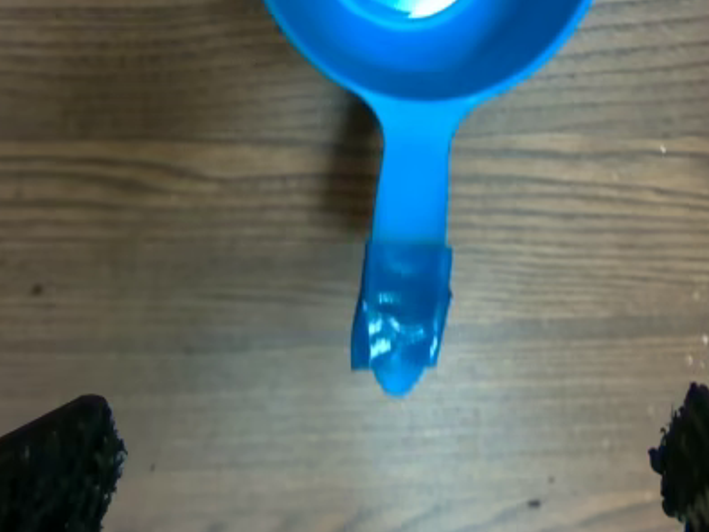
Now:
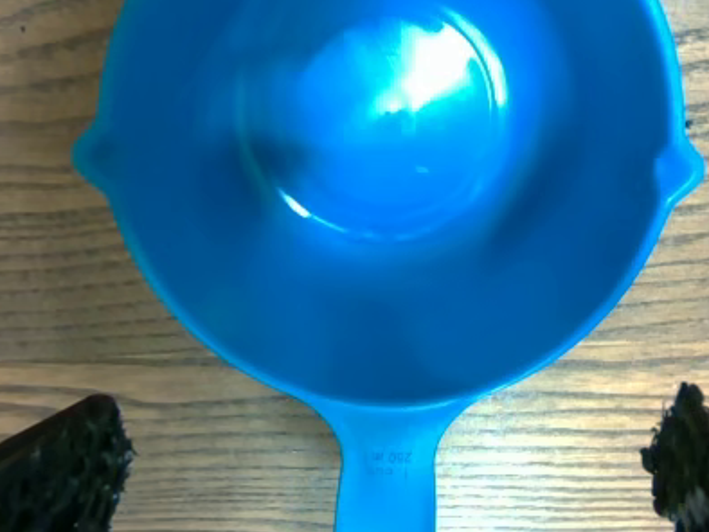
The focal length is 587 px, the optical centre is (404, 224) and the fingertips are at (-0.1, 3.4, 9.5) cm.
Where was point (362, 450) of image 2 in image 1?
[400, 134]
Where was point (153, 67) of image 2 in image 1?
out of view
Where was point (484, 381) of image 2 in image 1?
[486, 87]
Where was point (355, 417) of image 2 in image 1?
[397, 109]
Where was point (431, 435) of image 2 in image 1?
[448, 126]
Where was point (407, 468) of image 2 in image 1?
[431, 150]
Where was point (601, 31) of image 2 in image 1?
out of view
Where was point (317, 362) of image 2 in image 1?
[371, 65]
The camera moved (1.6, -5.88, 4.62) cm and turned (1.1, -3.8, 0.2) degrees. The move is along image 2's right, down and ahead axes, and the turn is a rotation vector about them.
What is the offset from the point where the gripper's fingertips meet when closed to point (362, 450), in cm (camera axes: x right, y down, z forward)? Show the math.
Match in image 1: (400, 134)
Lens distortion: small
Without the rotation = (400, 134) rotated by (-1.1, 3.8, -0.2) degrees = (439, 145)
Shift in y = 145 - 450 = -305 px
Pixels from centre = 145 - 224 = -79 px
Depth = (focal length * move down - pixels from centre * move ahead) / shift = (587 * (-5.88) - (-79) * 4.62) / (-305) = (-3451.56 - (-364.98)) / (-305) = -3086.58 / (-305) = 10.1 cm
Right of the camera = (x - centre x) * depth / focal length = (362 - 404) * 10.1 / 587 = -0.7 cm
Down from the camera = (y - centre y) * depth / focal length = (450 - 224) * 10.1 / 587 = 3.9 cm
From the fingertips = (right, down, depth) - fingertips = (-0.7, 3.9, 10.1) - (-0.1, 3.4, 9.5) = (-0.6, 0.5, 0.6) cm
Between the fingers? yes
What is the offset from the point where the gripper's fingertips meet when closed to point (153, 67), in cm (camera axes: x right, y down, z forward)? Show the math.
Match in image 1: out of view, so can't triangulate
Estimated depth ≈ 9.0 cm
Right of the camera = (x - centre x) * depth / focal length = (153 - 404) * 9.0 / 587 = -3.8 cm
Down from the camera = (y - centre y) * depth / focal length = (67 - 224) * 9.0 / 587 = -2.4 cm
From the fingertips = (right, down, depth) - fingertips = (-3.8, -2.4, 9.0) - (-0.1, 3.4, 9.5) = (-3.7, -5.8, -0.5) cm
Between the fingers? no
